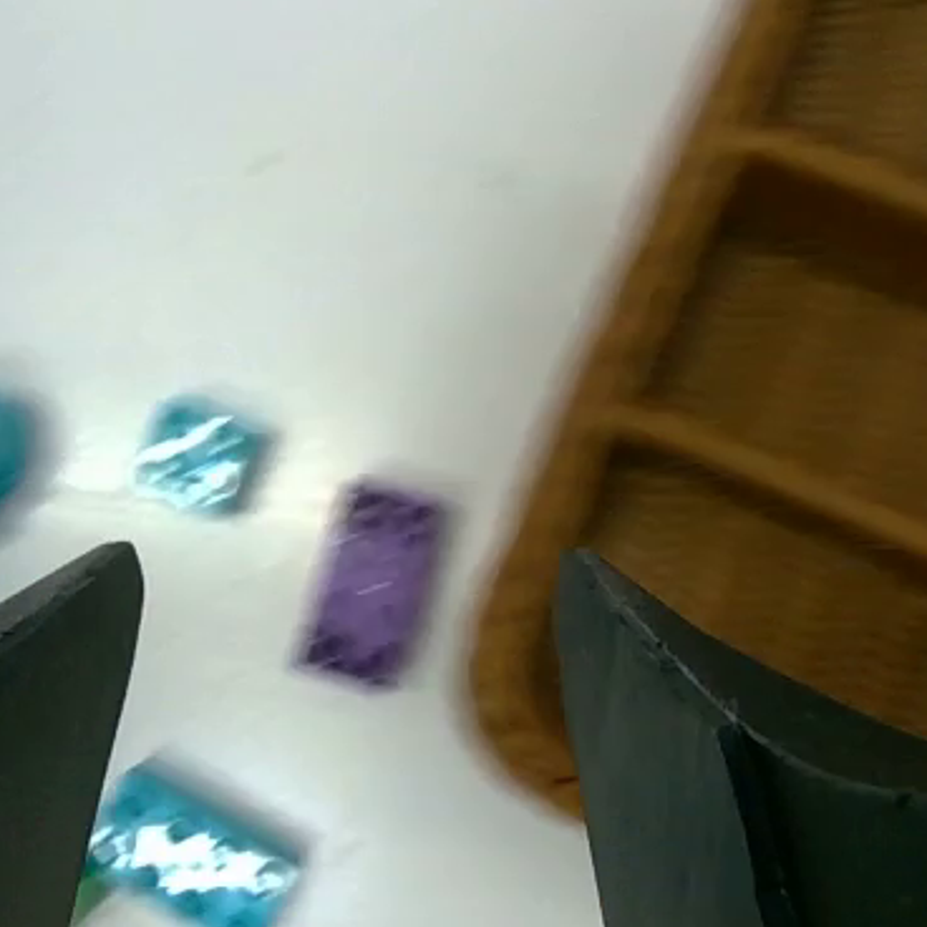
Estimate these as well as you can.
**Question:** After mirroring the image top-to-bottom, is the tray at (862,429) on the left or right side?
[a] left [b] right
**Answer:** b

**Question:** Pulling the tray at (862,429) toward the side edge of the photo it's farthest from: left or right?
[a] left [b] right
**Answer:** a

